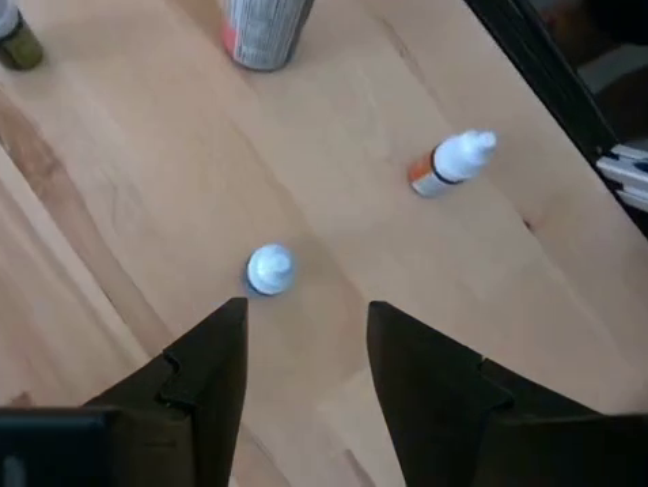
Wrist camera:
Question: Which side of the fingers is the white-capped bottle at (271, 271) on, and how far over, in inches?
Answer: left: 0.5 in

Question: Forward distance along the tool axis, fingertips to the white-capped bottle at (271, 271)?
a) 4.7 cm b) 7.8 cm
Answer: a) 4.7 cm

